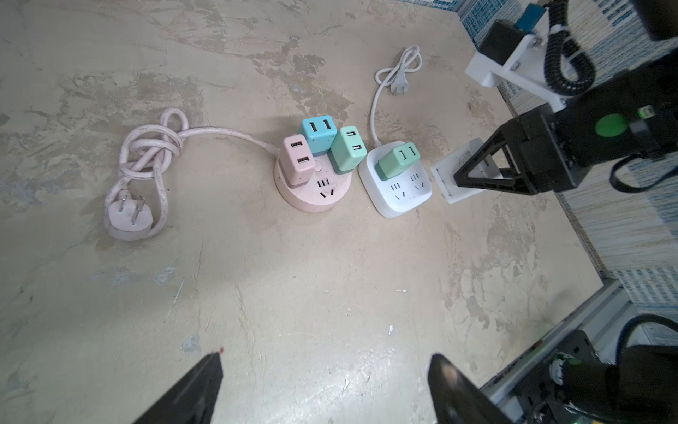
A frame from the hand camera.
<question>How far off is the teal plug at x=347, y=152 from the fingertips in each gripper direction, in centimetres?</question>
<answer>right by 2.9 centimeters; up by 1.4 centimeters; forward by 21.5 centimeters</answer>
